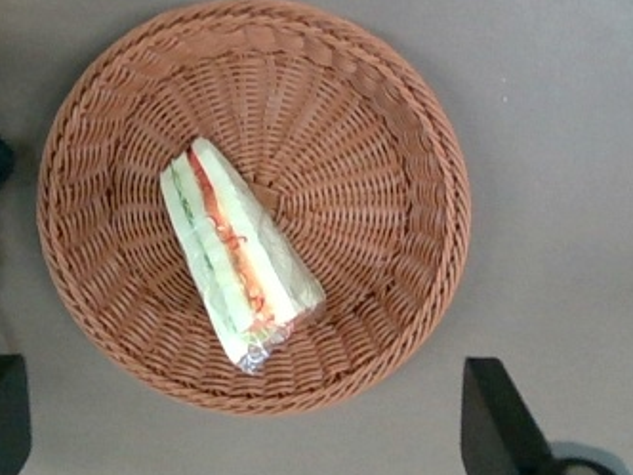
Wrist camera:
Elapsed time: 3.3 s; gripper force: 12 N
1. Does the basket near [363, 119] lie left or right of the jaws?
Right
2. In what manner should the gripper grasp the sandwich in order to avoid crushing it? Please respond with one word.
Gently
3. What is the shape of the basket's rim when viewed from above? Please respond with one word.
Round
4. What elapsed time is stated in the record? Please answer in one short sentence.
The stated elapsed time is 3.3 s.
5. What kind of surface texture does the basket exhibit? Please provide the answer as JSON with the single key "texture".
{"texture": "woven"}
